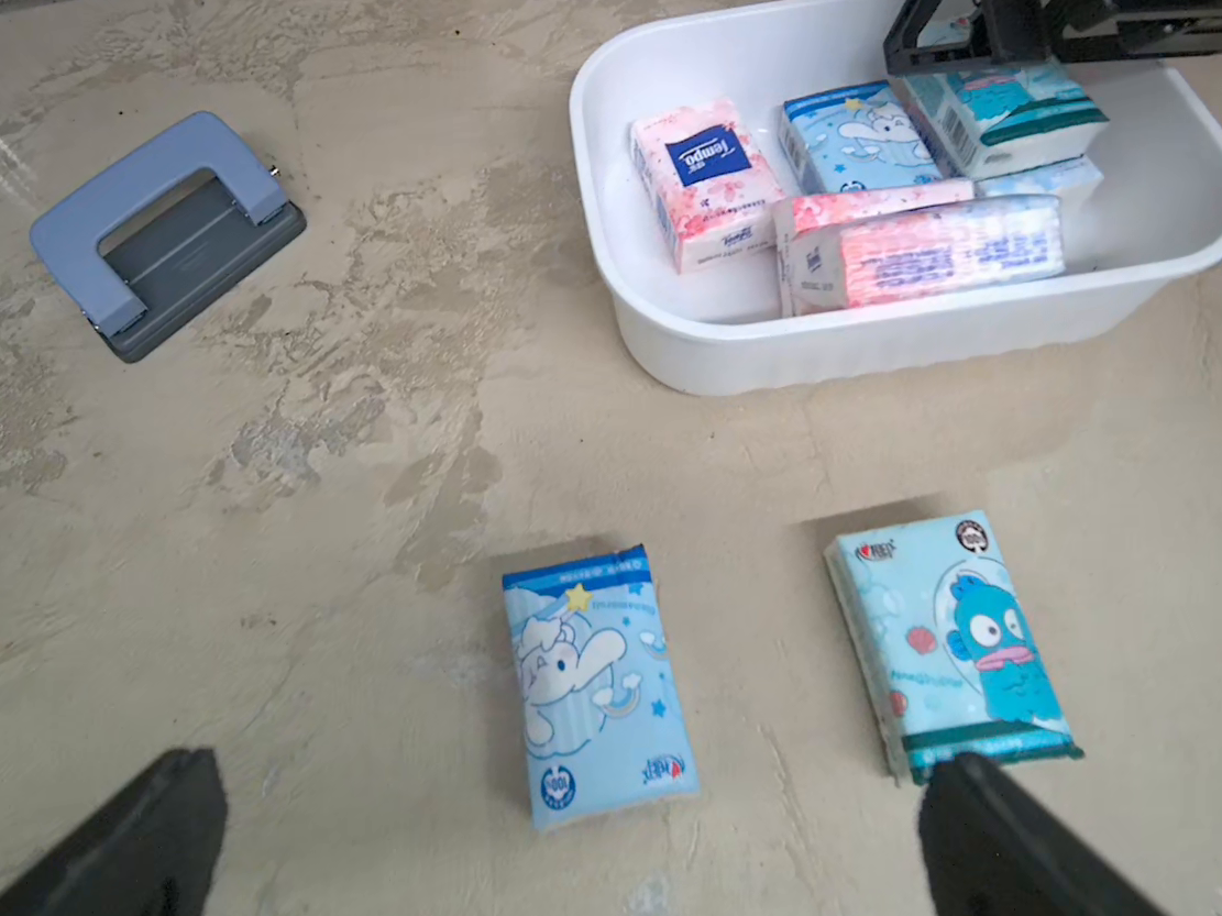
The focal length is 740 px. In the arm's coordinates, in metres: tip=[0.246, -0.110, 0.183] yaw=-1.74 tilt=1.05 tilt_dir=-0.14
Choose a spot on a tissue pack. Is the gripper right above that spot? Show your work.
Tissue pack: pixel (945, 641)
Where the gripper would land: (603, 842)
Error right in the image ≈ 0.108 m
Error up in the image ≈ 0.049 m
Image right, in the arm's axes = (cos(yaw), sin(yaw)) = (cos(-1.74), sin(-1.74)) = (-0.168, -0.986)
Image up, in the arm's axes = (-sin(yaw), cos(yaw)) = (0.986, -0.168)
Move = error right * image right + error up * image up = 0.108 * (-0.168, -0.986) + 0.049 * (0.986, -0.168) = (0.030, -0.115) m
New position = tip + move = (0.246, -0.110) + (0.030, -0.115) = (0.276, -0.225) m
Length of the move = sqrt(0.030^2 + (-0.115)^2) = 0.119 m
Lined up (within 0.02 m)? 0.119 >= 0.02, so no
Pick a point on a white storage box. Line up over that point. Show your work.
White storage box: pixel (1165, 219)
Where the gripper would land: (603, 842)
Error right in the image ≈ 0.225 m
Error up in the image ≈ 0.195 m
Image right, in the arm's axes = (cos(yaw), sin(yaw)) = (cos(-1.74), sin(-1.74)) = (-0.168, -0.986)
Image up, in the arm's axes = (-sin(yaw), cos(yaw)) = (0.986, -0.168)
Move = error right * image right + error up * image up = 0.225 * (-0.168, -0.986) + 0.195 * (0.986, -0.168) = (0.154, -0.255) m
New position = tip + move = (0.246, -0.110) + (0.154, -0.255) = (0.400, -0.365) m
Length of the move = sqrt(0.154^2 + (-0.255)^2) = 0.298 m
Lined up before moving (within 0.02 m)? 0.298 >= 0.02, so no
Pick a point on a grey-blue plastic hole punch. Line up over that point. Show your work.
Grey-blue plastic hole punch: pixel (145, 284)
Where the gripper would land: (603, 842)
Error right in the image ≈ -0.208 m
Error up in the image ≈ 0.208 m
Image right, in the arm's axes = (cos(yaw), sin(yaw)) = (cos(-1.74), sin(-1.74)) = (-0.168, -0.986)
Image up, in the arm's axes = (-sin(yaw), cos(yaw)) = (0.986, -0.168)
Move = error right * image right + error up * image up = -0.208 * (-0.168, -0.986) + 0.208 * (0.986, -0.168) = (0.240, 0.170) m
New position = tip + move = (0.246, -0.110) + (0.240, 0.170) = (0.486, 0.060) m
Length of the move = sqrt(0.240^2 + 0.170^2) = 0.294 m
Lined up before moving (within 0.02 m)? 0.294 >= 0.02, so no
